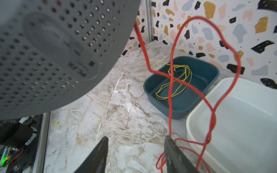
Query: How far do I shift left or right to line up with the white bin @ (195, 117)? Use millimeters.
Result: 160 millimetres to the right.
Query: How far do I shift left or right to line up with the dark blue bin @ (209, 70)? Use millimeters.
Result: 267 millimetres to the right.
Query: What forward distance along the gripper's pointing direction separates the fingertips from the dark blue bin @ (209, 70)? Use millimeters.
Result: Close to 269 millimetres.
